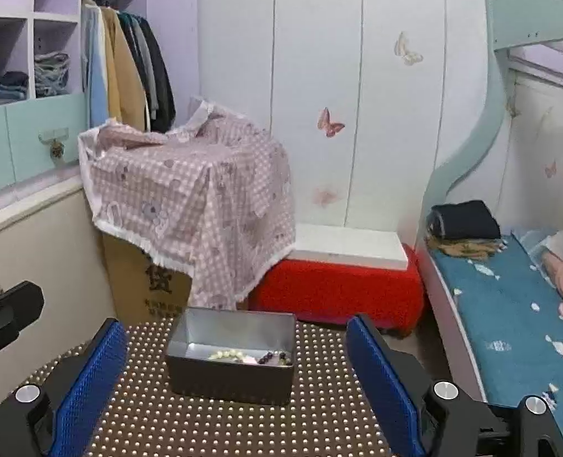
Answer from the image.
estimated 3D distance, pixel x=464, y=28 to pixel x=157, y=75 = 1.45 m
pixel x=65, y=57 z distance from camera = 0.95 m
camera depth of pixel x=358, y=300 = 1.44 m
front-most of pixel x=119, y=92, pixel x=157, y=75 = pixel x=119, y=92
